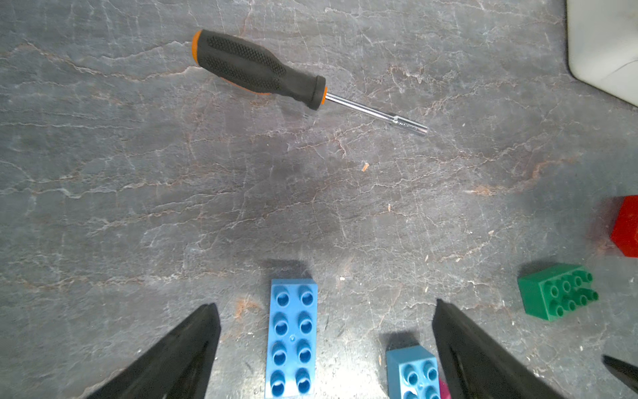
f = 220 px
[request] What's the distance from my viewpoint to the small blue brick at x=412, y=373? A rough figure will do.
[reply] Around 156 mm
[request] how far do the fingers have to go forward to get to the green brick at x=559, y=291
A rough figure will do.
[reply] Around 78 mm
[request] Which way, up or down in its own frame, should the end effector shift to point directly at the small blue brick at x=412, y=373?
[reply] Down
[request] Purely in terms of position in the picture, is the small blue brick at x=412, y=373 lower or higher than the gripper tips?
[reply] Lower
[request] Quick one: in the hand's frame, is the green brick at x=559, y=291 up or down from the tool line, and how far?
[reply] Down: 74 mm
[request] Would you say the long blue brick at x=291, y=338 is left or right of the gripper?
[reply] Left
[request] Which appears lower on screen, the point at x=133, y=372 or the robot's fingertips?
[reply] The point at x=133, y=372
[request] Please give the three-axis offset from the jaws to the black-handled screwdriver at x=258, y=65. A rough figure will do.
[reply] Left: 44 mm, up: 93 mm and forward: 113 mm
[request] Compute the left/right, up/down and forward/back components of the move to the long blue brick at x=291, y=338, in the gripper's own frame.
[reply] Left: 20 mm, down: 55 mm and forward: 27 mm
